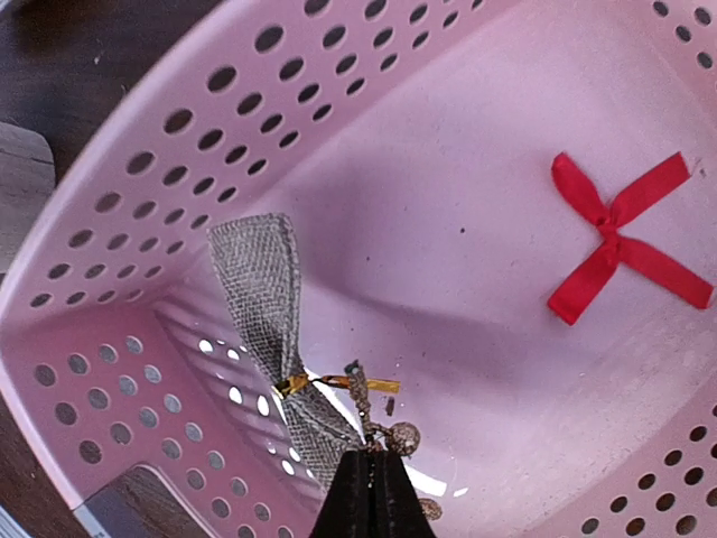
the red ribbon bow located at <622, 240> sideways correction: 4.0 in to the right
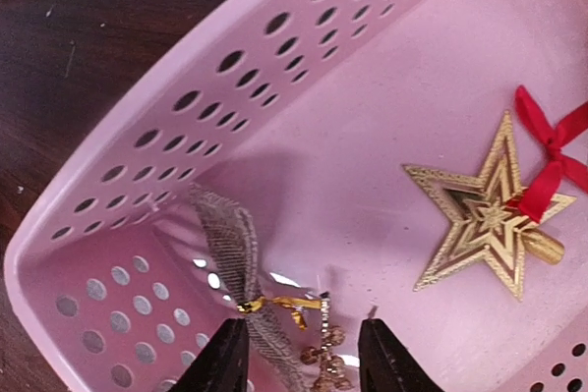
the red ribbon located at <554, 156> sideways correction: 4.9 in to the right
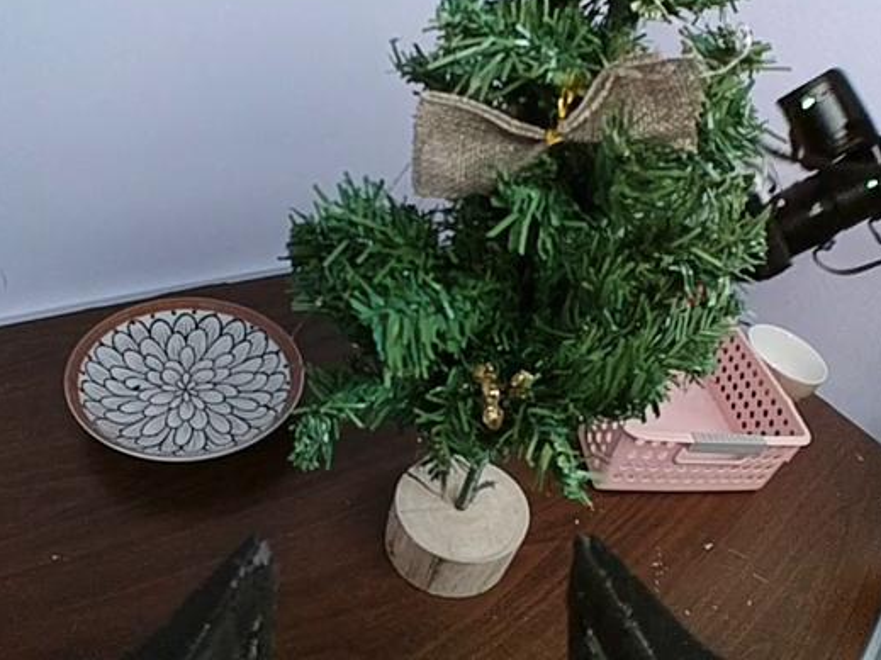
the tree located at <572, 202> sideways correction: 2.0 in to the right
